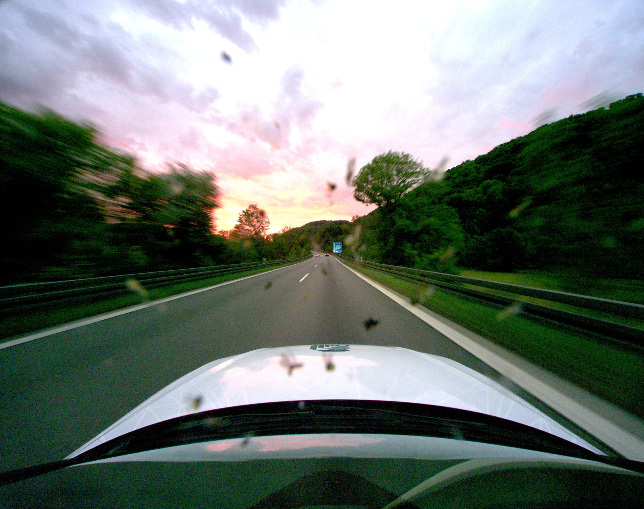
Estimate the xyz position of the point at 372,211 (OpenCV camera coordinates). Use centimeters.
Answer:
(854, -752, 4466)

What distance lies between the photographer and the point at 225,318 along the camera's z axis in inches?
228

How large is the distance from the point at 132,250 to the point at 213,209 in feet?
19.7

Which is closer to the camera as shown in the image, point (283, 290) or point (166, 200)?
point (283, 290)

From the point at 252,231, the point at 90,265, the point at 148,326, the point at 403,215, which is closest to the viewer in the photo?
the point at 148,326

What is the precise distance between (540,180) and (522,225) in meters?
2.09

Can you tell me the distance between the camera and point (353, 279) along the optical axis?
14308 millimetres

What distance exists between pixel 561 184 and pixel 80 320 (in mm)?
16924

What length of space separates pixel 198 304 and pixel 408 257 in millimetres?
22127

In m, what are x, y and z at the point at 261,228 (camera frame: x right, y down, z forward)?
(-12.77, -4.83, 47.18)

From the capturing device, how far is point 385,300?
781cm

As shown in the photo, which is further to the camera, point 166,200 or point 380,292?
point 166,200

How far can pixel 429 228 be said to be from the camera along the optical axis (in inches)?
1384

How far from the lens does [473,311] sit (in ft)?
16.8

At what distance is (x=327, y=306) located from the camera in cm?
700

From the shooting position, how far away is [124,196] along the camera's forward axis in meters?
15.0

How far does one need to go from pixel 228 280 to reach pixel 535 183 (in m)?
16.7

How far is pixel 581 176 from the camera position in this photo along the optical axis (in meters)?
9.44

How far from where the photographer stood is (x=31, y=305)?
17.3 feet

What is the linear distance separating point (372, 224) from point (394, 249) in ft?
30.0

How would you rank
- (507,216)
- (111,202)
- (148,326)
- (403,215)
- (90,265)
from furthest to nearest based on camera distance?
(403,215) > (111,202) > (507,216) > (90,265) > (148,326)

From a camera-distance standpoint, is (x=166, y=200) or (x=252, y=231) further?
(x=252, y=231)

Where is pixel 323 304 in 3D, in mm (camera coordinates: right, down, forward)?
(-105, 1551, 7312)
